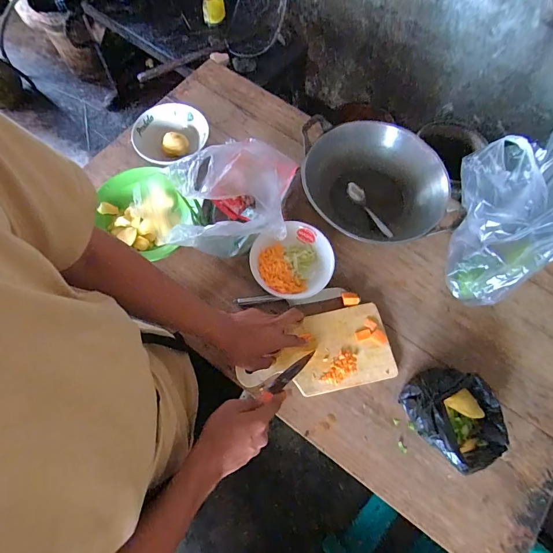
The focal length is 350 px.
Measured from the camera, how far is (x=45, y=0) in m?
1.940

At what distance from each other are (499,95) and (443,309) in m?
1.165

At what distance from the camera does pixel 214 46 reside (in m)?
1.385

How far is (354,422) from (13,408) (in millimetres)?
547

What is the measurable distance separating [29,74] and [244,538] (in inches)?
102.72

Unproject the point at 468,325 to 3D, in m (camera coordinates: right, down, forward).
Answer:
(0.384, 0.098, 0.705)

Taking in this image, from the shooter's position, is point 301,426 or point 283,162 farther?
point 283,162

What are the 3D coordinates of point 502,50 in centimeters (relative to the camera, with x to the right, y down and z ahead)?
(81.5, -81.3, 127.0)

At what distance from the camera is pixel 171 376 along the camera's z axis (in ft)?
1.686

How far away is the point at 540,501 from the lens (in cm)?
59.6

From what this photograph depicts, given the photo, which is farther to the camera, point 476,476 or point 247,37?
point 247,37

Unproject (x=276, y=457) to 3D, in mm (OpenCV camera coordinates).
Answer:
(-1, 669, 1301)

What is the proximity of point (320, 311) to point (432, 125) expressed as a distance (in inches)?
52.85

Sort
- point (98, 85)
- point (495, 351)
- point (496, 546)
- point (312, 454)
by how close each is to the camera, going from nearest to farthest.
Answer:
point (496, 546)
point (495, 351)
point (312, 454)
point (98, 85)

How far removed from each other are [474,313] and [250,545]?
1.067 m

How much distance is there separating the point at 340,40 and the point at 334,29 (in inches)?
2.08

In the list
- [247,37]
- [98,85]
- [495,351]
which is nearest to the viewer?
[495,351]

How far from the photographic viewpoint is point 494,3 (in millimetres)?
1178

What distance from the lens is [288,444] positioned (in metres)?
1.309

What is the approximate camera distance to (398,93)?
164.8 centimetres

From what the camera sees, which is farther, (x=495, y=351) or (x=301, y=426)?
(x=495, y=351)

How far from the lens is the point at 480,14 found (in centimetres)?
123.2

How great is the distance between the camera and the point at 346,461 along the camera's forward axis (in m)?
0.602
